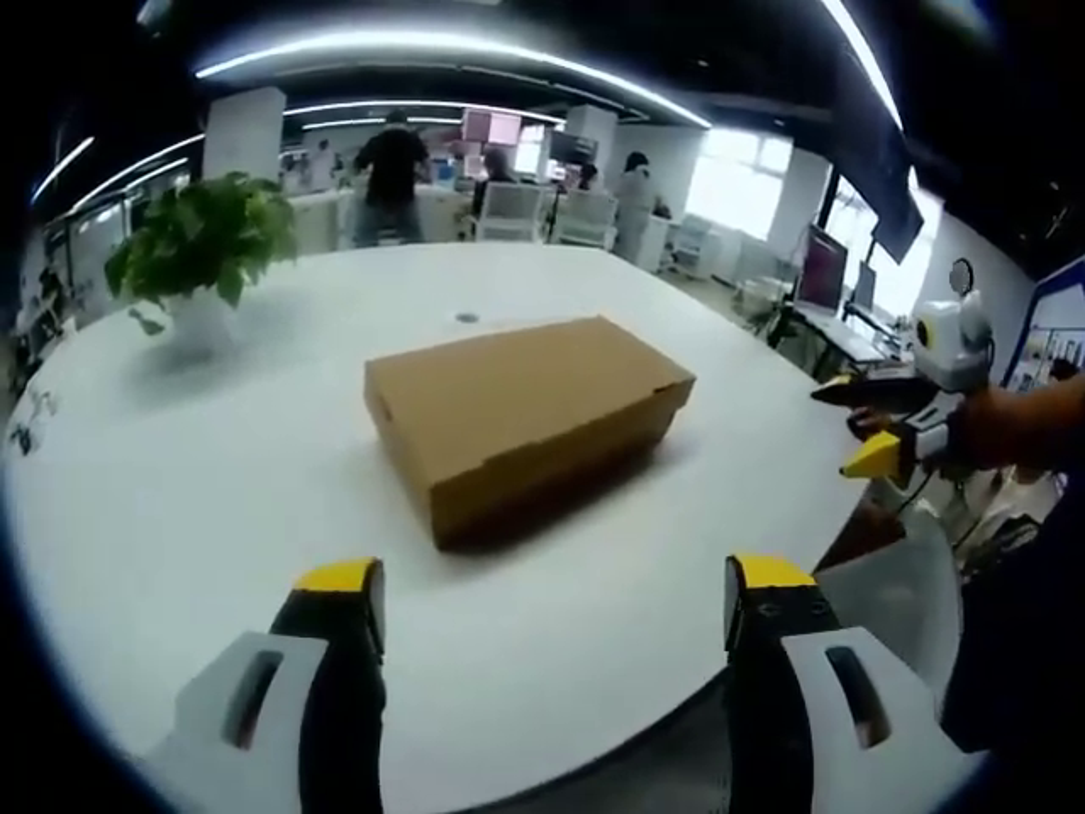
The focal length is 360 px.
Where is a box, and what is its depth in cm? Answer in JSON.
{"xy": [499, 424], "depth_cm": 25.6}
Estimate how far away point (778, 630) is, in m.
0.067
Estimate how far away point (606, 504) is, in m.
0.333
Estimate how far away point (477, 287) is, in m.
0.733
